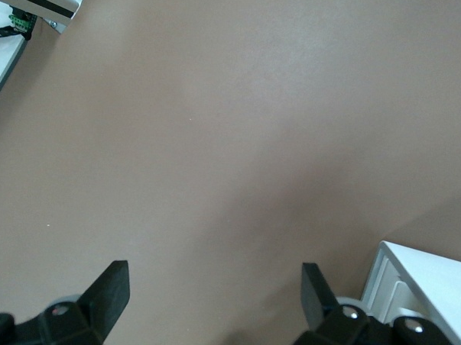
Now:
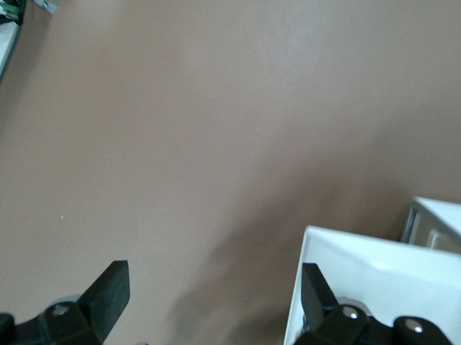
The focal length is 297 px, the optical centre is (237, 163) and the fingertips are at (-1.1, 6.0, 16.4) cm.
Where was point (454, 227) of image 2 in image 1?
[412, 278]
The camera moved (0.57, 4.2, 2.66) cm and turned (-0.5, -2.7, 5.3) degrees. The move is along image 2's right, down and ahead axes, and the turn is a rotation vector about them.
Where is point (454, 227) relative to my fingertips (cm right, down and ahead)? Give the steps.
Match in image 1: (412, 278)
Lens distortion: small
Corrected for the turn = (412, 278) rotated by (0.5, 2.7, -5.3) degrees = (441, 261)
Shift in y = 261 − 227 = 34 px
Pixels from centre = 261 − 163 = 98 px
Depth = (focal length × move down − pixels from centre × move ahead) ÷ shift = (297 × 4.2 − 98 × 2.66) ÷ 34 = (1247.4 − 260.68) ÷ 34 = 986.72 ÷ 34 = 29.0 cm
Right of the camera ≈ 21.5 cm
Down from the camera ≈ 6.5 cm
From the fingertips = (right, down, depth) − fingertips = (21.5, 6.5, 29.0) − (-1.1, 6.0, 16.4) = (22.6, 0.5, 12.6) cm
Between the fingers? no
